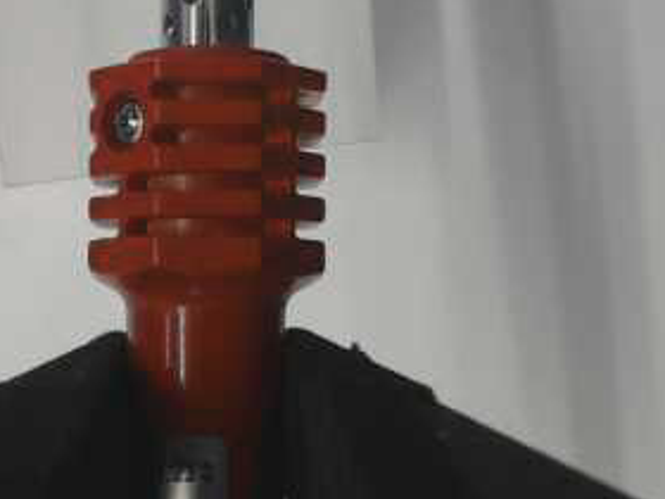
<question>What depth does the camera see the soldering iron at <205, 260> at?
A: 152 mm
B: 354 mm
C: 232 mm
D: 100 mm</question>
<answer>A</answer>
<question>Less than 120 mm from the camera: is that where the spot at pixel <414, 74> is?
A: Yes
B: No</question>
<answer>B</answer>
<question>Find which of the spot at pixel <48, 210> and the spot at pixel <248, 471> lies farther from the camera.
A: the spot at pixel <48, 210>
B: the spot at pixel <248, 471></question>
<answer>A</answer>
<question>Estimate depth: the spot at pixel <599, 414>.
A: 123 mm
B: 261 mm
C: 28 mm
D: 58 mm</question>
<answer>B</answer>
<question>Estimate how far from the lens the spot at pixel <32, 226> is.
A: 242 mm
B: 484 mm</question>
<answer>A</answer>
<question>Checking: how far is the spot at pixel <267, 319> from my camera right now?
A: 603 mm
B: 244 mm
C: 156 mm
D: 384 mm</question>
<answer>C</answer>
<question>So how far away from us is the spot at pixel <74, 307> in this picture?
A: 246 mm
B: 116 mm</question>
<answer>A</answer>
